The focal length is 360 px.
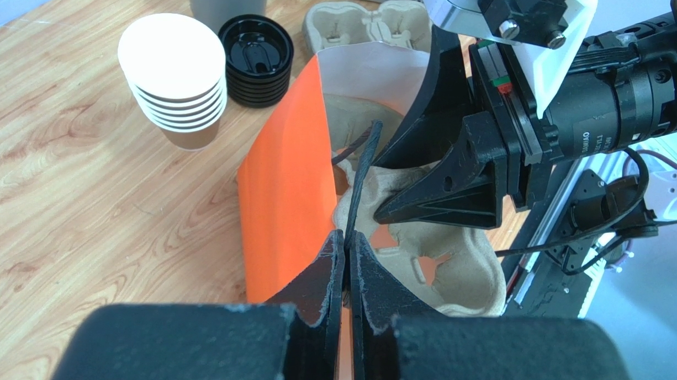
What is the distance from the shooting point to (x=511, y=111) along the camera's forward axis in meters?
0.150

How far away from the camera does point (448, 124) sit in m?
0.220

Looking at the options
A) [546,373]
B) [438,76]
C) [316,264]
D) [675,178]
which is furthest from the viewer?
[675,178]

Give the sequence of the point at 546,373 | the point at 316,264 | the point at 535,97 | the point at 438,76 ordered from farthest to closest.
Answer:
the point at 438,76
the point at 535,97
the point at 316,264
the point at 546,373

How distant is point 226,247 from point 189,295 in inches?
2.68

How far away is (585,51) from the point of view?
0.160m

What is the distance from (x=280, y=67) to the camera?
44.0 cm

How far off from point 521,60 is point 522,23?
42 mm

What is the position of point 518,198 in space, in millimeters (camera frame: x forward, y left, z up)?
(208, -106, -5)

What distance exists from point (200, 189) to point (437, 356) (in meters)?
0.467

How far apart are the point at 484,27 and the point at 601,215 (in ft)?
1.861

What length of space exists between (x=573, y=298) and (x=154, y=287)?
612mm

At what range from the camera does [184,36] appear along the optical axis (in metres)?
0.341

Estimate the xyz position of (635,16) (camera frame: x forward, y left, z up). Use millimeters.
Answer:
(594, -505, 295)

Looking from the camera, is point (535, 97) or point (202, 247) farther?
point (202, 247)

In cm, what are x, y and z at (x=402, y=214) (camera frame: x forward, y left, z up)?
(22.9, -4.1, -1.6)

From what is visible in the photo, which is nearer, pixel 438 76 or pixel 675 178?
pixel 438 76

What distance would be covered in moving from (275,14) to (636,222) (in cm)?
60.8

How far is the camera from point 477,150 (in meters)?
0.145

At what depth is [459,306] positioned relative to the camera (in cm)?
23.4

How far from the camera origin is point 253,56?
44.6cm

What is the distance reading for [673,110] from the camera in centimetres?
15.6

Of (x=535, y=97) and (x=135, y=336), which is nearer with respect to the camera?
(x=135, y=336)
